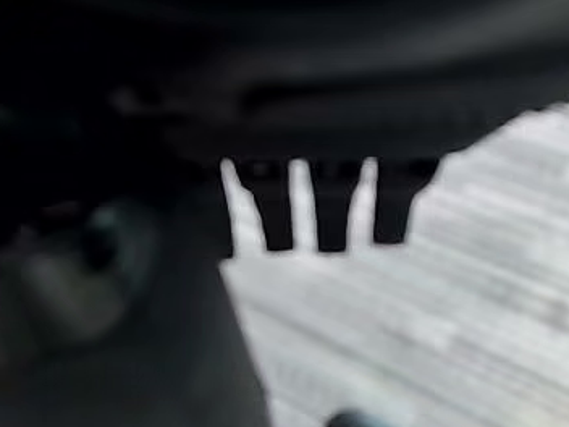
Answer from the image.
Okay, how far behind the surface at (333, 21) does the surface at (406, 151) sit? 2.2 cm
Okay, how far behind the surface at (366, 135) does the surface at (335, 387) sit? 50.2 cm
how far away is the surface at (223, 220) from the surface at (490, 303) 53.2 cm
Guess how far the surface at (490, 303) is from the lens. 54.5 cm
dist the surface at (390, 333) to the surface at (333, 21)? 55.6 cm
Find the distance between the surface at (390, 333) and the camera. 56.7 cm
